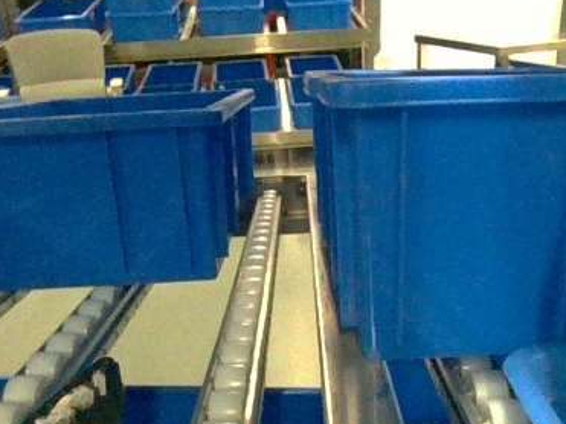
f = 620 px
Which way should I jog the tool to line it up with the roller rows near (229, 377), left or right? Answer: For the roller rows near (229, 377), it's left.
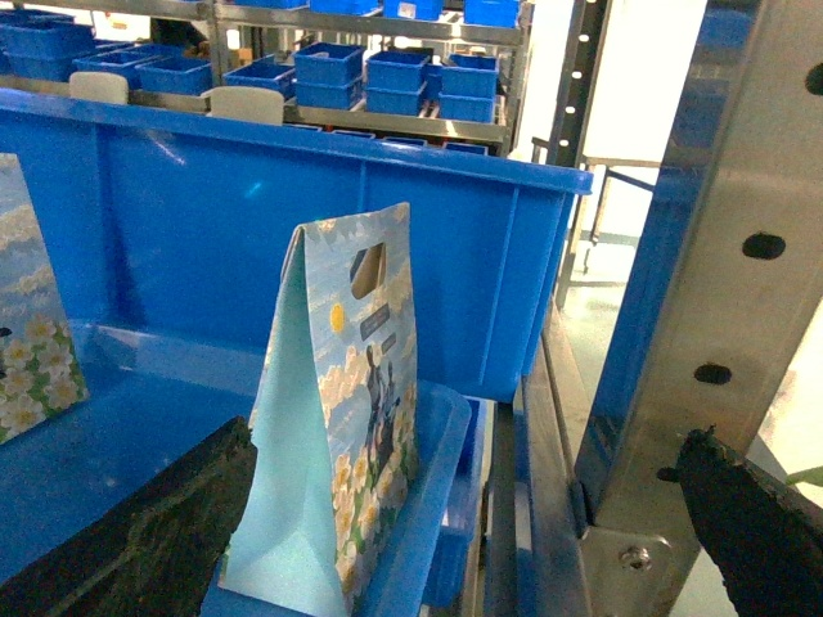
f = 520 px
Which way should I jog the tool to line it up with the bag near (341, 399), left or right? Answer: For the bag near (341, 399), it's left.
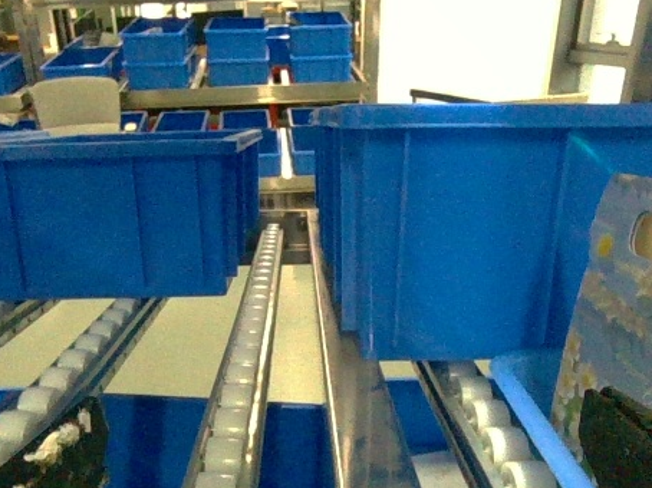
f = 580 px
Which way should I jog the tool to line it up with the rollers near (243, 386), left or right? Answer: For the rollers near (243, 386), it's left.
